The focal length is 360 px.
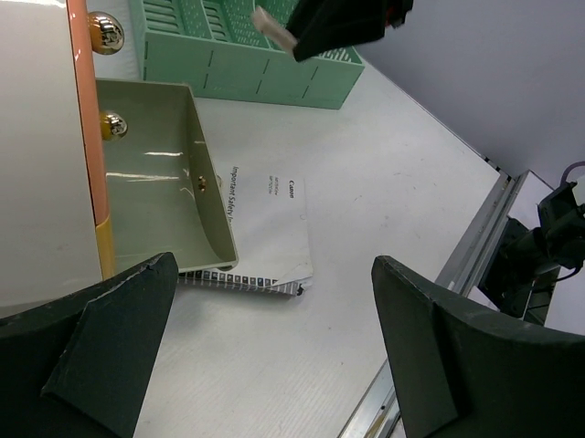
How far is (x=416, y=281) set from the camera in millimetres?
110

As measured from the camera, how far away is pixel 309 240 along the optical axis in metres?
0.448

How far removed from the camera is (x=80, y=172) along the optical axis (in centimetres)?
16.3

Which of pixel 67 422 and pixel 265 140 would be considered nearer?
pixel 67 422

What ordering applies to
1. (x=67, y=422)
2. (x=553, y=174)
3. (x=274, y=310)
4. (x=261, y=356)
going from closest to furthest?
1. (x=67, y=422)
2. (x=261, y=356)
3. (x=274, y=310)
4. (x=553, y=174)

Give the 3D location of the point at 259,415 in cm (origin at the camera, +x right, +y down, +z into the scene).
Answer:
(-2.4, 17.4, 32.1)

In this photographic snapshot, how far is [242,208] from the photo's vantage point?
43.2 centimetres

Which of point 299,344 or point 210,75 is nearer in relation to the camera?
point 299,344

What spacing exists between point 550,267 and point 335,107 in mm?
413

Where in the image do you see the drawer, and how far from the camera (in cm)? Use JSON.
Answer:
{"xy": [155, 182], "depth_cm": 41.1}

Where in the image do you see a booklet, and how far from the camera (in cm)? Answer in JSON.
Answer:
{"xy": [270, 228], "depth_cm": 42.7}

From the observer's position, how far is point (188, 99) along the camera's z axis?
15.13 inches

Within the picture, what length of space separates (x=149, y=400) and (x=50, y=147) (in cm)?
23.2

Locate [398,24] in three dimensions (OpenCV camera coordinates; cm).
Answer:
(9.6, -16.8, 30.1)

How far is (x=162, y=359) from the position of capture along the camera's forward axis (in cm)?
31.7

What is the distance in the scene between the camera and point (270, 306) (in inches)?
15.04

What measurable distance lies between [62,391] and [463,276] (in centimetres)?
53.8

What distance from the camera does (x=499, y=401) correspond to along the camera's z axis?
2.47 inches

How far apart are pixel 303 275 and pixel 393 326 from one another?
264 millimetres
